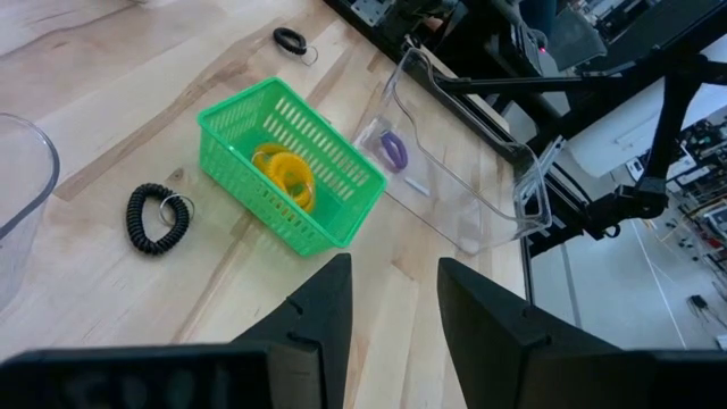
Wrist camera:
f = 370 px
1. As a diptych made by cutting this image in two, which panel omits the black spring keychain at (155, 191), left or right?
A) left
B) right
B)
2. After mirroring the image top-to-bottom, on which side of the gripper, right or left, would the black spring keychain at (155, 191) sit?
A) right
B) left
B)
